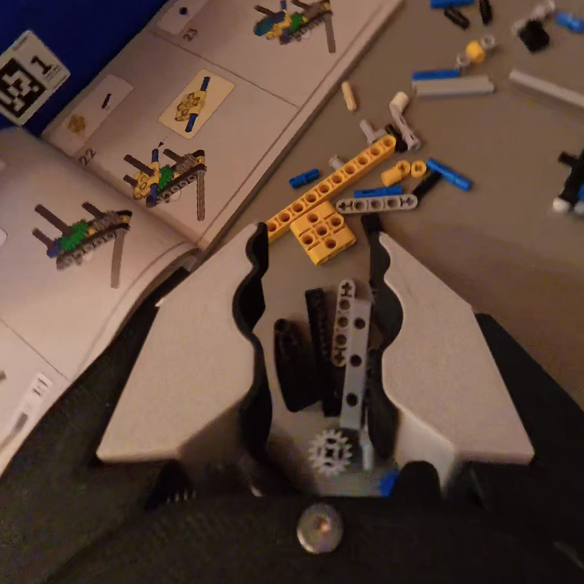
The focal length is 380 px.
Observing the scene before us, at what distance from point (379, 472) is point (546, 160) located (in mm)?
166

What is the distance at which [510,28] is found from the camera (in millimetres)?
192

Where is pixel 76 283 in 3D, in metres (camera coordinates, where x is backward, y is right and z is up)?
(-0.180, -0.094, 0.005)

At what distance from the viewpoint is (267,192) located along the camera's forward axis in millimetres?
198

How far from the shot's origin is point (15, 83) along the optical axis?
0.202 meters

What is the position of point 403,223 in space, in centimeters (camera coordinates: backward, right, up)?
(-18.0, 5.6, 3.4)

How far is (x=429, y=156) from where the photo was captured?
0.606 ft

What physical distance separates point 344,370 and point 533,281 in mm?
95

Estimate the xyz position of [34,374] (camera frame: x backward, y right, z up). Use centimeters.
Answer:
(-18.5, -11.3, -3.6)

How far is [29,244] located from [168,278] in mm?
63

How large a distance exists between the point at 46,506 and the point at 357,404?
118mm

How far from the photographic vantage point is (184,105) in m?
0.214

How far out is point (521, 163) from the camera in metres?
0.175

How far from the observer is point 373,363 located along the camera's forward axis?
16.5 cm

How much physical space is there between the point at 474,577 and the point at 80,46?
0.277 meters

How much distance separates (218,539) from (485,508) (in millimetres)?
39

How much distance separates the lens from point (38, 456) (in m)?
0.068

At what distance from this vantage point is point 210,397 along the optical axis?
7.5 centimetres
